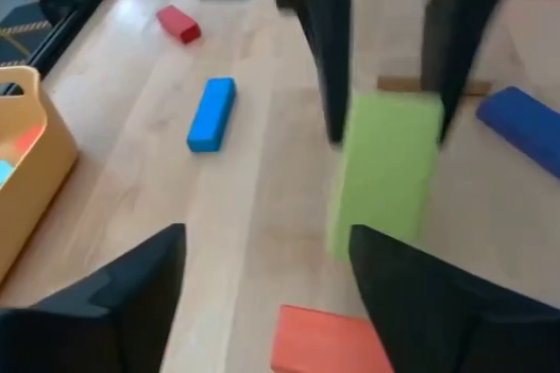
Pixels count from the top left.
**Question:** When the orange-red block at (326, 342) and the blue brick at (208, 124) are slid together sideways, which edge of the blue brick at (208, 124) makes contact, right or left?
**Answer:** right

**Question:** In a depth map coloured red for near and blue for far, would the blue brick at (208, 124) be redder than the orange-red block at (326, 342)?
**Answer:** no

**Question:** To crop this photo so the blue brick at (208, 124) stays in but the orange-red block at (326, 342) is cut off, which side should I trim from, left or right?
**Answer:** right

